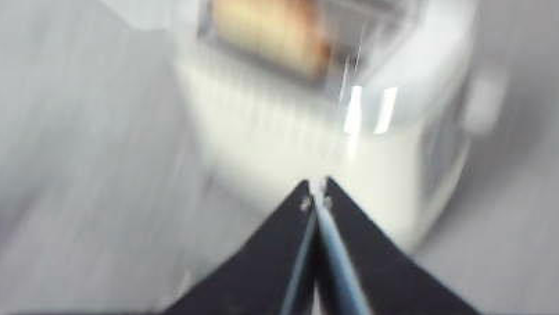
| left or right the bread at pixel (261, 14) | Left. |
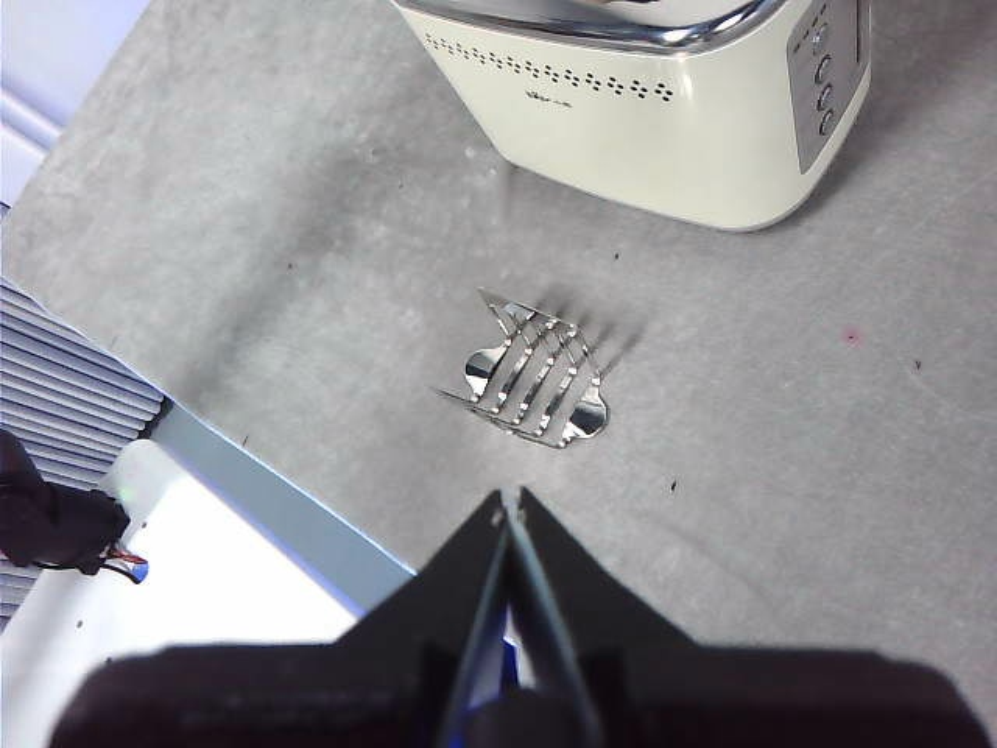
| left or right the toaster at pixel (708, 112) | Right. |
